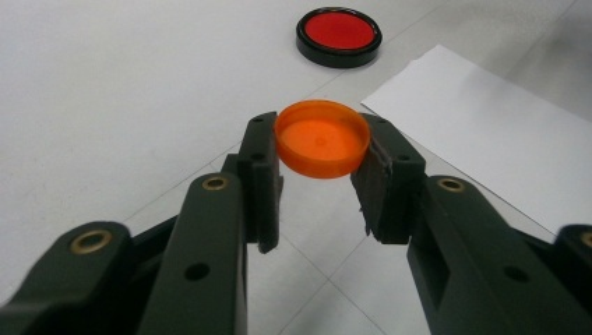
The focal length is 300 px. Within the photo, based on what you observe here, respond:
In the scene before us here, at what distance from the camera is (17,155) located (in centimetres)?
17.2

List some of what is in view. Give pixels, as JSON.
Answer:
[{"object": "orange round cap", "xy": [321, 147]}]

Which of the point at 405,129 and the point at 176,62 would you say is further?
the point at 176,62

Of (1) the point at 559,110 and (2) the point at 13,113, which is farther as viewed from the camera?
(1) the point at 559,110

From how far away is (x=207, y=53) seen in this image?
237mm

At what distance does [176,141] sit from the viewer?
0.605 feet

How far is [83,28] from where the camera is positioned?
248mm

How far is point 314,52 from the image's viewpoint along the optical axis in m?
0.229

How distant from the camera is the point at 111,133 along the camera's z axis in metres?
0.185

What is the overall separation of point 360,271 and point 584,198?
5.63 inches

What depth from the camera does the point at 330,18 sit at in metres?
0.253

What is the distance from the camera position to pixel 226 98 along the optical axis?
20.9 centimetres

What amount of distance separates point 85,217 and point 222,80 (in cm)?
12.3

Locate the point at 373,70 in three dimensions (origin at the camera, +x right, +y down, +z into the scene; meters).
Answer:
(0.060, -0.076, 0.235)

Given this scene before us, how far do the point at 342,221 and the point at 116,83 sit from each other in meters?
0.182

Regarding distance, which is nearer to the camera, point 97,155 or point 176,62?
point 97,155

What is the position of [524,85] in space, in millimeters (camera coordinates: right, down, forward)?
(177, -64, 233)

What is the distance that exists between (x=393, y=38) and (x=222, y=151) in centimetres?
18.3
